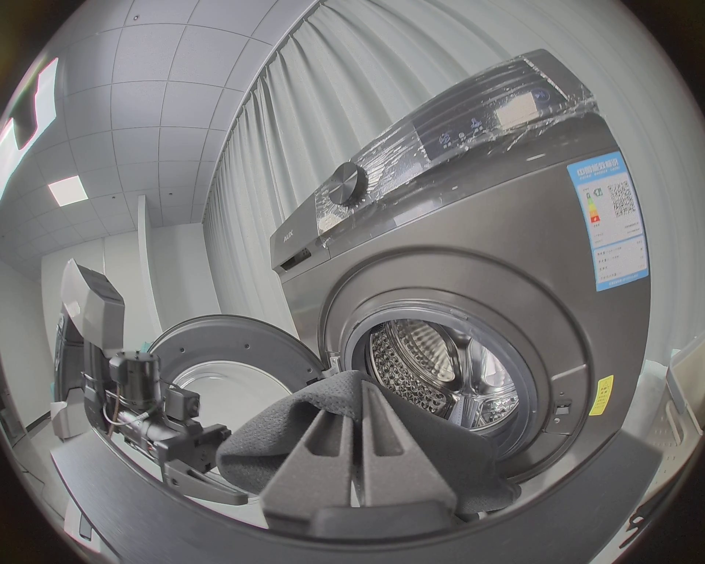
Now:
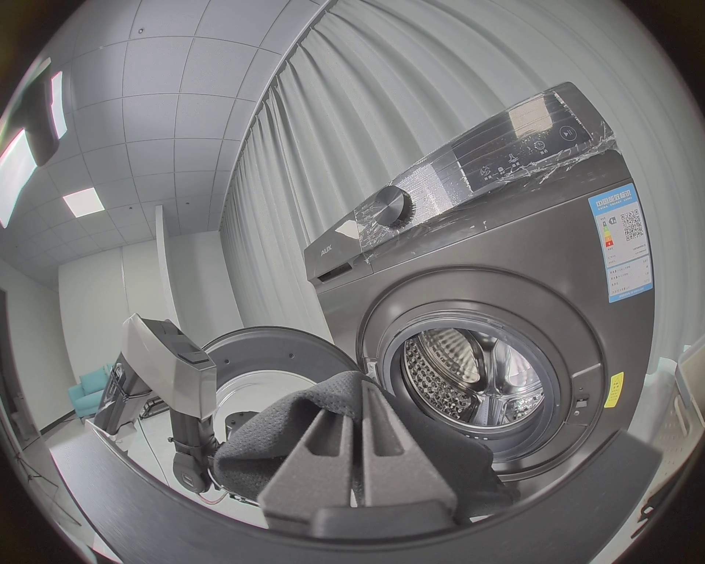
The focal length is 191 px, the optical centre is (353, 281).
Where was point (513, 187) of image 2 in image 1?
[475, 154]
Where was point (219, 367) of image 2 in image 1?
[174, 354]
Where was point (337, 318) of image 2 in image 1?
[299, 309]
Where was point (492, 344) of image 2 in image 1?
[467, 341]
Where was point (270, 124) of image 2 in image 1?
[256, 114]
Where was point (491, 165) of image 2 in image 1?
[451, 131]
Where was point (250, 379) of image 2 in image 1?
[207, 369]
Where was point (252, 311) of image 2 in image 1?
[232, 307]
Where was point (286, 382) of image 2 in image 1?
[243, 374]
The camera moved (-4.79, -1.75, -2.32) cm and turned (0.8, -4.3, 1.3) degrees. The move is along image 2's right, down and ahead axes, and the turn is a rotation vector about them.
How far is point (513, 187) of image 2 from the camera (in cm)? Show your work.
Same point in image 1: (475, 154)
Lens distortion: too large to triangulate
Depth by eye ≈ 15.0 cm
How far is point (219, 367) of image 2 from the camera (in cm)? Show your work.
Same point in image 1: (174, 354)
Lens distortion: too large to triangulate
Depth by eye ≈ 30.6 cm
